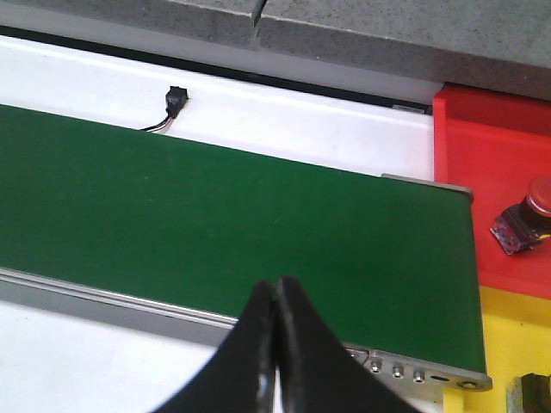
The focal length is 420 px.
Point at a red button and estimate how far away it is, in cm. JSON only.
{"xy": [540, 185], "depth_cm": 36.1}
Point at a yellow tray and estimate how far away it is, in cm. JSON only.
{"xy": [517, 318], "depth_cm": 36.5}
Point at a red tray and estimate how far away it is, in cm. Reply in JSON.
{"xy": [492, 137], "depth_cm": 50.1}
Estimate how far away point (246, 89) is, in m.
0.527
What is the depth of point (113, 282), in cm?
29.5
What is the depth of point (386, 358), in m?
0.276
